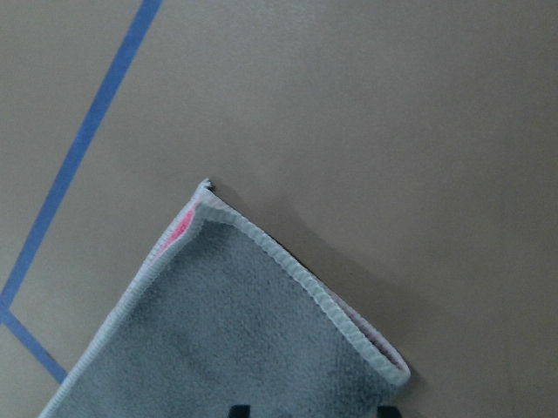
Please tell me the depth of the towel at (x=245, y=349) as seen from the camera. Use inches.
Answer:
7 inches
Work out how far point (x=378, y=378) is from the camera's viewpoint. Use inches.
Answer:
7 inches
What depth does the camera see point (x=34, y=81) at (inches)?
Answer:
9 inches
